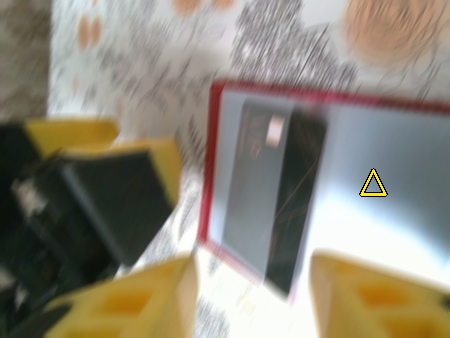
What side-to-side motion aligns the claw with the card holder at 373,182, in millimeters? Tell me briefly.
About 49 mm to the right.
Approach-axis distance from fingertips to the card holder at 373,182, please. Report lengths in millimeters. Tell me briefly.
35 mm ahead.
